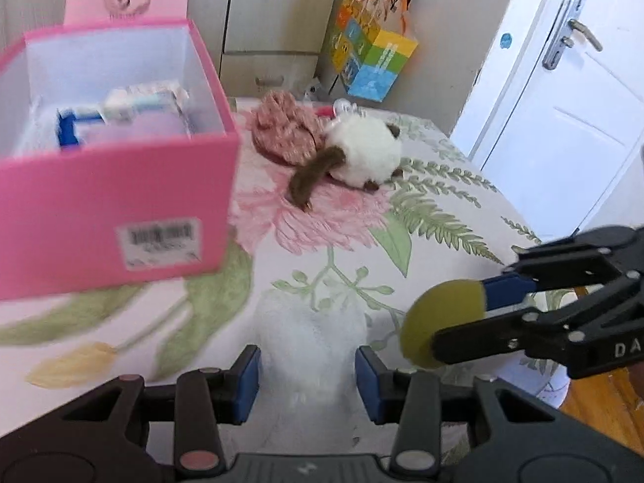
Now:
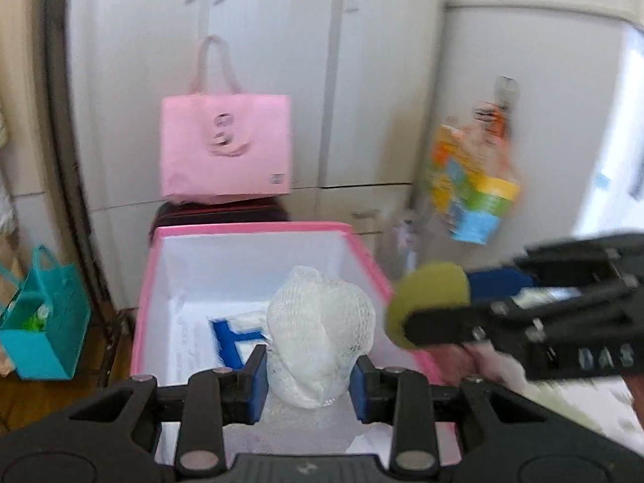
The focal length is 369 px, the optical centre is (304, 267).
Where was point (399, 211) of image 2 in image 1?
[305, 80]
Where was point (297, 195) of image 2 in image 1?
hidden
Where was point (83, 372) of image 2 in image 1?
out of view
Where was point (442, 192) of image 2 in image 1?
[342, 51]
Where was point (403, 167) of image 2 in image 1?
[310, 37]
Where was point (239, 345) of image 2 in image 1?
[77, 123]
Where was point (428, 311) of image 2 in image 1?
moved
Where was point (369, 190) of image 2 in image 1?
[273, 57]
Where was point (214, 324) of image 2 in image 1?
[62, 113]
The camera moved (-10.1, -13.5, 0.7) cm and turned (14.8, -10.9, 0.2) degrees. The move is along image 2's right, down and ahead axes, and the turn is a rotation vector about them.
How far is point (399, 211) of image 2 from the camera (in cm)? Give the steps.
In image 1: (305, 80)
Lens distortion: too large to triangulate
Depth ≈ 126.6 cm
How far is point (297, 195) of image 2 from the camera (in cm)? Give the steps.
In image 1: hidden, so can't triangulate
Depth ≈ 110.9 cm
